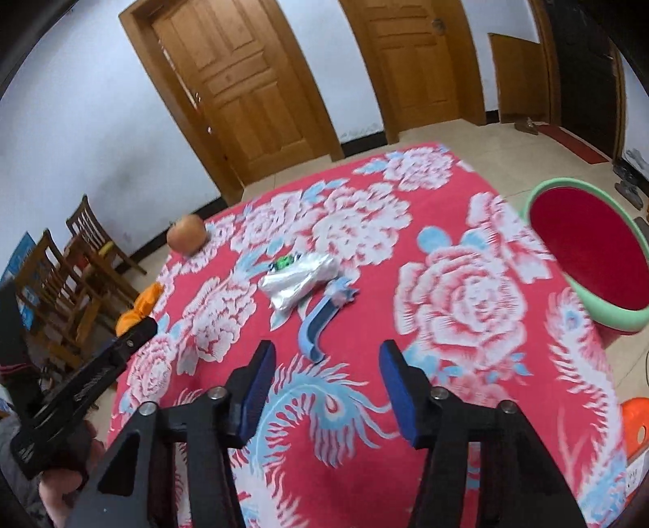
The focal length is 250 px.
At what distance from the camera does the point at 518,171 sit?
3.368 ft

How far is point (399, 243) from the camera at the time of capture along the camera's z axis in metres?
0.238

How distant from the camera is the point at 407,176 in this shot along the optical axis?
0.313 m

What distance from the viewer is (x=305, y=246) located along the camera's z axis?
284 mm

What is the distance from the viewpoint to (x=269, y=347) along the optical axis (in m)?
0.111

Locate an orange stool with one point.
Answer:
(635, 427)

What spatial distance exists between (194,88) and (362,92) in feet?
4.190

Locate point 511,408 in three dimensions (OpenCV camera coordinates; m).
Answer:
(0.065, 0.044, 0.061)

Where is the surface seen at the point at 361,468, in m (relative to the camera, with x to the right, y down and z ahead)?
(0.023, 0.120, 0.127)

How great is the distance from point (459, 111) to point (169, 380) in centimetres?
258.3

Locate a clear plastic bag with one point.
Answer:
[300, 278]

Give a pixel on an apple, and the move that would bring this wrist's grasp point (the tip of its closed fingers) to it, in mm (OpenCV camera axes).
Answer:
(188, 240), offset (-225, -105, 228)

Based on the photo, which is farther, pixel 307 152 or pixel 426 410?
pixel 307 152

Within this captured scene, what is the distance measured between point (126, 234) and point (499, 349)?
264.4 centimetres

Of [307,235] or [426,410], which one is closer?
[426,410]

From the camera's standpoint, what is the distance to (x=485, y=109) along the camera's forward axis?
141.0 cm

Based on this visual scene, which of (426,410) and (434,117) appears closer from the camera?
(426,410)

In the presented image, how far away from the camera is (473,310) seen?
0.168 m

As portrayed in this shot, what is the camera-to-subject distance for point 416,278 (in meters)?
0.206

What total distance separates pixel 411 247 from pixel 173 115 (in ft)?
6.149

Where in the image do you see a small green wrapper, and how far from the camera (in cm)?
(286,262), 24.8 cm
